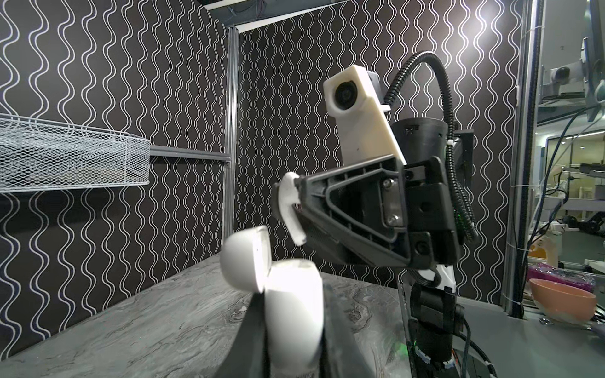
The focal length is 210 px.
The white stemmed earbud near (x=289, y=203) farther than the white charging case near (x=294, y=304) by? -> The gap is 0.034 m.
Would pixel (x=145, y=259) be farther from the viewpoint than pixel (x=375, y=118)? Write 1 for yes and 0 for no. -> 1
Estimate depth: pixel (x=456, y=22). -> Close to 0.648 m.
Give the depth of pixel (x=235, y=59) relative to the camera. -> 0.976 m from the camera.
